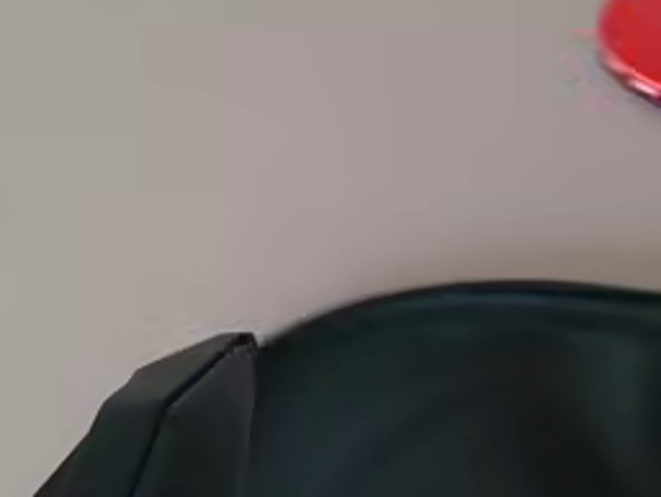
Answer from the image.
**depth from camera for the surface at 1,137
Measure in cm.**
about 58.5 centimetres

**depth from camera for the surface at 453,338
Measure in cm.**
about 33.8 centimetres

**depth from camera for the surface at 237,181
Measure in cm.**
about 48.5 centimetres

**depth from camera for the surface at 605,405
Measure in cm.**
about 30.3 centimetres

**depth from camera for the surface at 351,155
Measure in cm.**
about 47.6 centimetres

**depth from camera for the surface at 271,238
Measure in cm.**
about 44.3 centimetres

